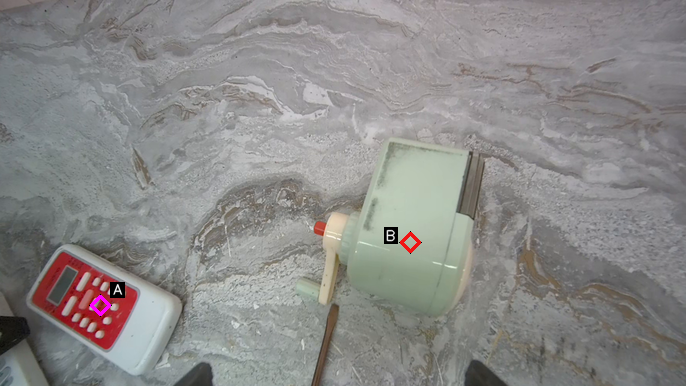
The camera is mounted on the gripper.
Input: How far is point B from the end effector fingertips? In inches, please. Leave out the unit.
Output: 2.8
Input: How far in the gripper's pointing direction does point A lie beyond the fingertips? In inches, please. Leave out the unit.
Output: 3.7
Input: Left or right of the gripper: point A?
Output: left
